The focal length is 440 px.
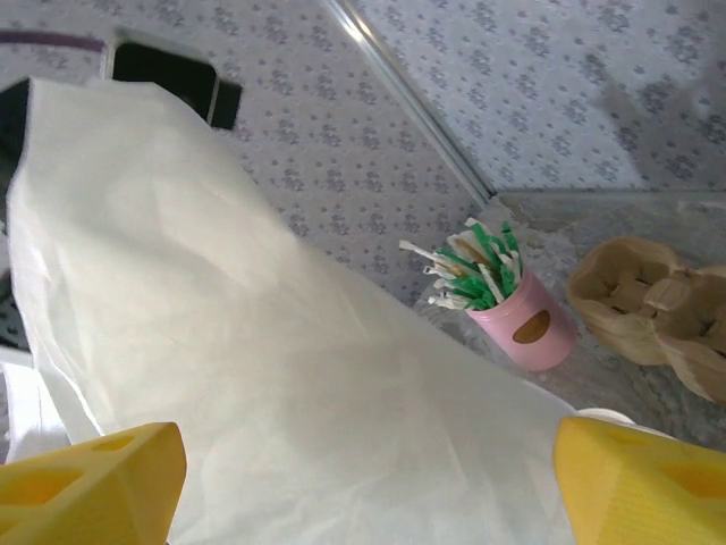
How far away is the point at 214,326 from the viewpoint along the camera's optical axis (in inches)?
4.59

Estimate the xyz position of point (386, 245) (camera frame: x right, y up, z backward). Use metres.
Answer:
(0.047, 0.059, -0.956)

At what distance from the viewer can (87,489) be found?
0.064 meters

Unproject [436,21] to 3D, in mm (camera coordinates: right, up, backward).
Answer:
(117, 412, -720)

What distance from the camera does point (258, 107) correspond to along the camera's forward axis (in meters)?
0.784

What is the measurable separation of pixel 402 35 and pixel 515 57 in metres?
0.226

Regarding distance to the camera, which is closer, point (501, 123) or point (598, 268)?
point (598, 268)

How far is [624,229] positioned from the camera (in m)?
0.697

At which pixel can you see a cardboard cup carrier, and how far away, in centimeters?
(647, 307), 45.4 centimeters

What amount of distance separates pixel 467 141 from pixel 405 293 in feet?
1.168

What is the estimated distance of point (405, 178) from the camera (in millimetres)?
952

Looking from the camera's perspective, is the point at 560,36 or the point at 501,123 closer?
the point at 560,36

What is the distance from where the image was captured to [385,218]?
3.095ft

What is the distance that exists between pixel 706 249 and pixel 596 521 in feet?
2.168

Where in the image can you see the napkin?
[272,363]

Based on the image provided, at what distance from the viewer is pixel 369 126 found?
0.891m

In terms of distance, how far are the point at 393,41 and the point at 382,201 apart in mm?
304

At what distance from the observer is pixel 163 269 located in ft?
0.398

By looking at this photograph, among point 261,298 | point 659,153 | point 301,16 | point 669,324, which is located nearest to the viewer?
point 261,298
